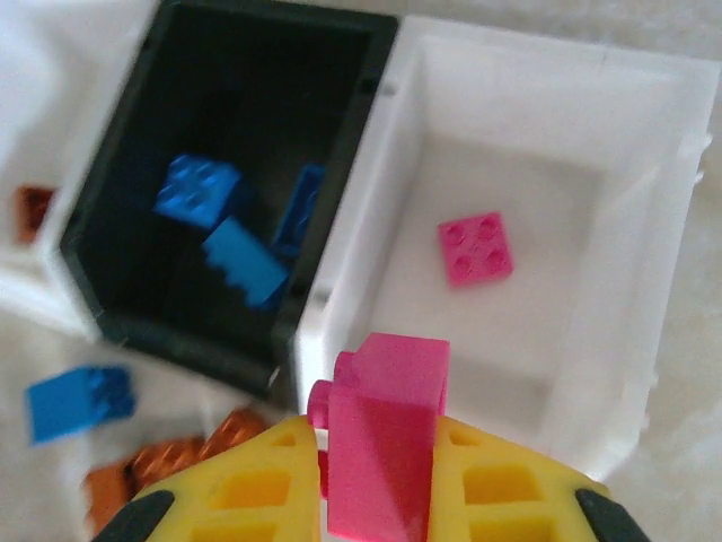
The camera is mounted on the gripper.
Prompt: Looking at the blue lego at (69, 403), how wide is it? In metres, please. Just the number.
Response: 0.032

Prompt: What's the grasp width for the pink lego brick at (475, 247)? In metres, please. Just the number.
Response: 0.031

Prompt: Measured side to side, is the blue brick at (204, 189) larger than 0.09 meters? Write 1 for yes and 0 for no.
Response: 0

